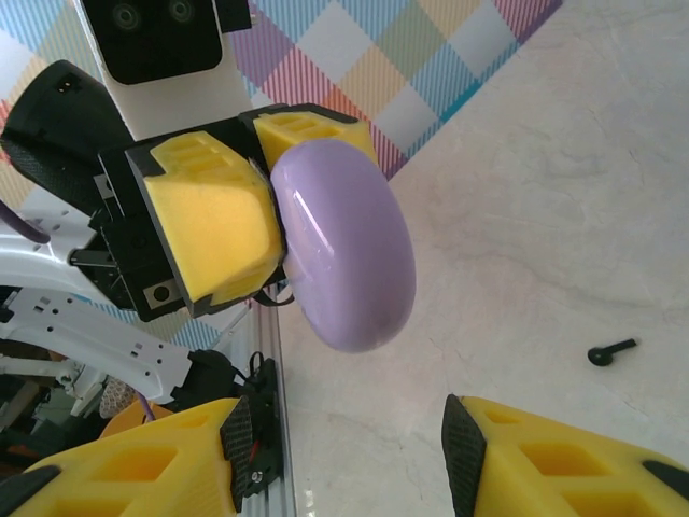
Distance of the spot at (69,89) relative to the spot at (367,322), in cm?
22.7
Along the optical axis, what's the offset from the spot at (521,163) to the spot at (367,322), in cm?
-41.0
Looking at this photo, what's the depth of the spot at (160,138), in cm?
15.3
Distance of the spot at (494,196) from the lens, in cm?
50.3
